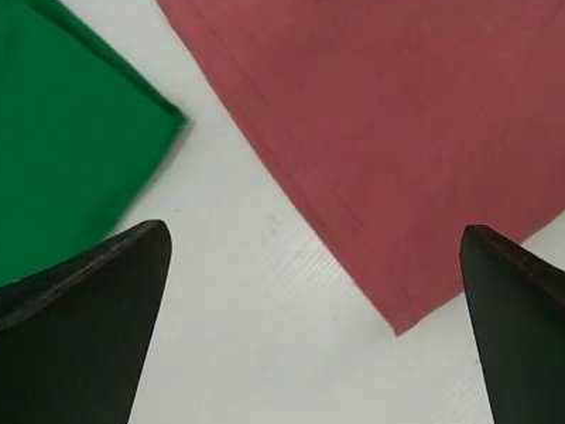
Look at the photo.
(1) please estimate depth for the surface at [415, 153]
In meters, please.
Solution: 0.396
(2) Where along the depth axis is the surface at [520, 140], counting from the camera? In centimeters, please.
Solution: 37.6
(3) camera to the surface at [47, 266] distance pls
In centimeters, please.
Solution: 47.2
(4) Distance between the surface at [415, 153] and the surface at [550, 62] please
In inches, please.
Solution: 4.5
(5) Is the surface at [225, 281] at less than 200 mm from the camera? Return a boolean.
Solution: False
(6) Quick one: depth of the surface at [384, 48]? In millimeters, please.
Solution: 404
